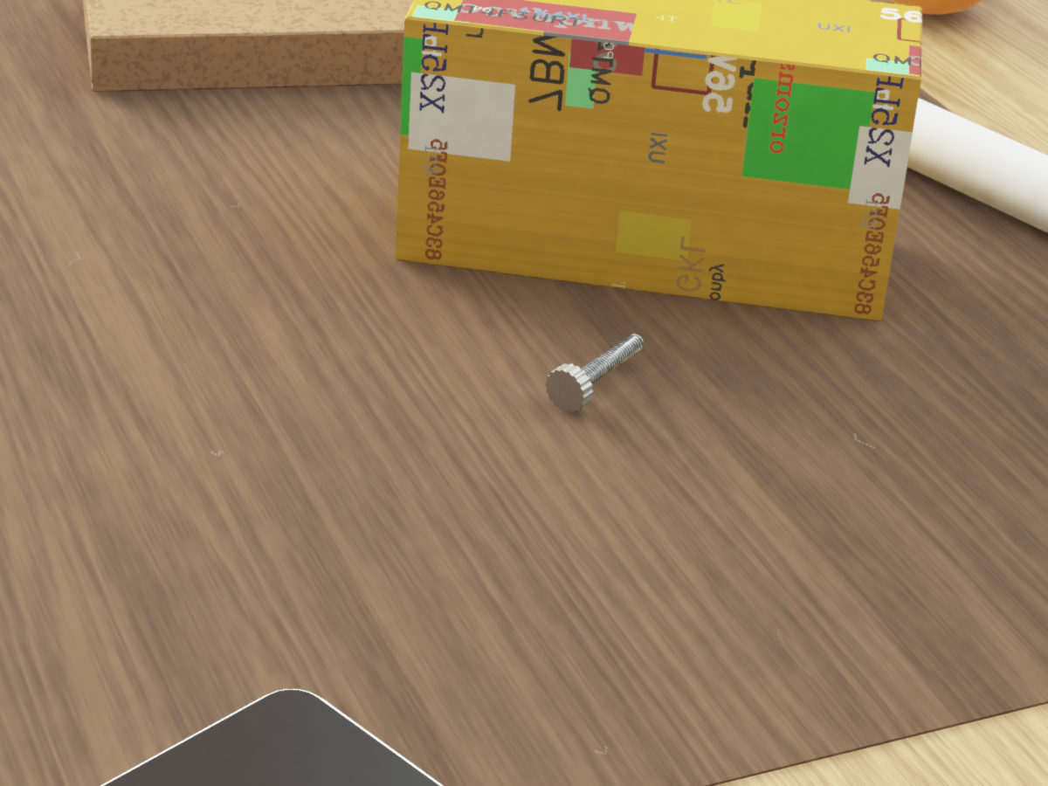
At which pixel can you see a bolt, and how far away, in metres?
(579, 382), 0.711 metres

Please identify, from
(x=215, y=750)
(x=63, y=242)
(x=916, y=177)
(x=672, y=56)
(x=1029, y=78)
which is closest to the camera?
(x=215, y=750)

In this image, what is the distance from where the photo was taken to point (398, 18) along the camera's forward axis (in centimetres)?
91.1

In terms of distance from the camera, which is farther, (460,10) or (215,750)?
(460,10)

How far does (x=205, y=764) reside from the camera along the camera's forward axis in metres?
0.56

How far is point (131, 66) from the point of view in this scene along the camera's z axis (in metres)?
0.89

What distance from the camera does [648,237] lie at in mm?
775

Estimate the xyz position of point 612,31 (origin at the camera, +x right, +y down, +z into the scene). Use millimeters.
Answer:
(28, -115, 747)

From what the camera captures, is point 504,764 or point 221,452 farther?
point 221,452

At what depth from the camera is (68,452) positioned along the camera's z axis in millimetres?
683

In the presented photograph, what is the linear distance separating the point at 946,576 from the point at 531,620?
0.394 ft

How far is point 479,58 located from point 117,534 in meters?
0.20

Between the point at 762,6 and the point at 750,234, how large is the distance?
75 mm

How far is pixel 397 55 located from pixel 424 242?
0.472ft

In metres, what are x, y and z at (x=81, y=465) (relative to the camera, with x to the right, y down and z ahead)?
(-0.127, 0.021, 0.678)

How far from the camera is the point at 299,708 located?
57.9 centimetres

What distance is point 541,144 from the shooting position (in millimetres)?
763

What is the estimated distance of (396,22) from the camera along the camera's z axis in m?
0.91
